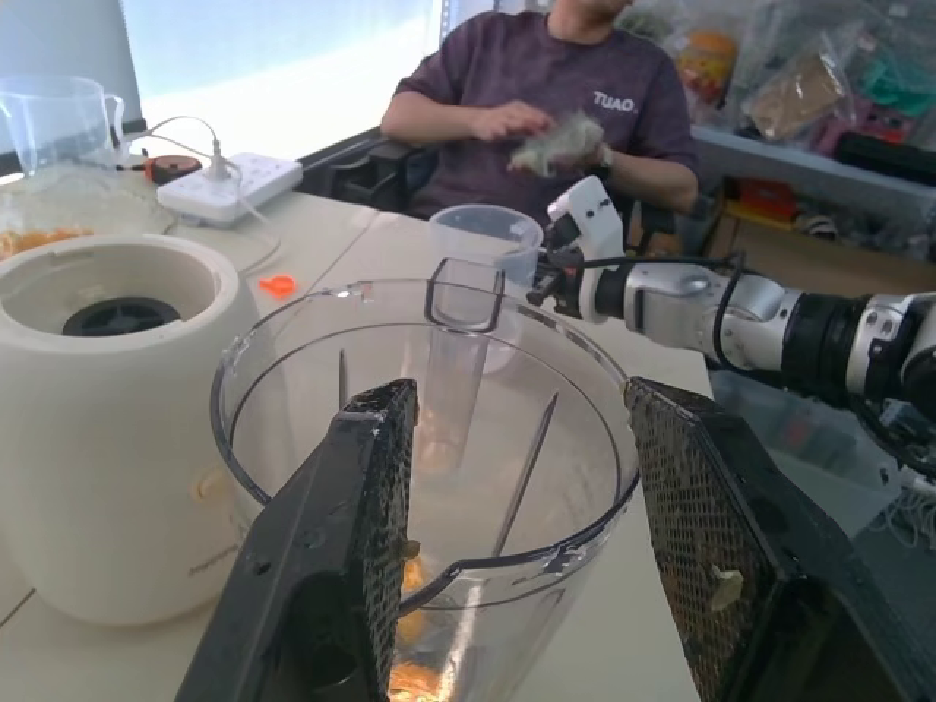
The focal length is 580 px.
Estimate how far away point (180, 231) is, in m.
0.632
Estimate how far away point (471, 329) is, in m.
0.239
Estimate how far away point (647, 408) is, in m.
0.096
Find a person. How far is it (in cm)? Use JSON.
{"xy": [543, 103], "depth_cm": 102.7}
